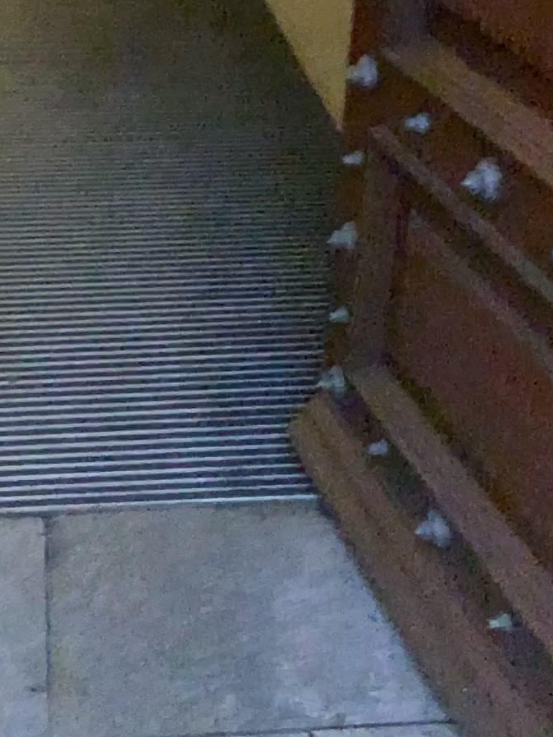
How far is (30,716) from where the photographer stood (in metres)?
1.91

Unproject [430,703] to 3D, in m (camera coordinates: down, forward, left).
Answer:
(0.48, 1.98, -0.22)

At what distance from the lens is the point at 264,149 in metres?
3.57

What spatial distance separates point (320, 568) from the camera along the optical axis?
2.21m

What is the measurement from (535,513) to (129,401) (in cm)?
98

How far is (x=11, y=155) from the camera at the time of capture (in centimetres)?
346

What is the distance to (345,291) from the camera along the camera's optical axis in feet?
7.56

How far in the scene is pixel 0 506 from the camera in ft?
7.44

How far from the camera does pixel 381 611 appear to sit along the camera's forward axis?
2.13 m

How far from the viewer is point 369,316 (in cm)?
225

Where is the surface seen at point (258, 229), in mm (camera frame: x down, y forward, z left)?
(-338, 3185, 43)

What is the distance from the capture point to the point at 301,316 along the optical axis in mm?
2882

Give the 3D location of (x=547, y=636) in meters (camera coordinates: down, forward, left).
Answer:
(0.34, 1.78, -0.35)
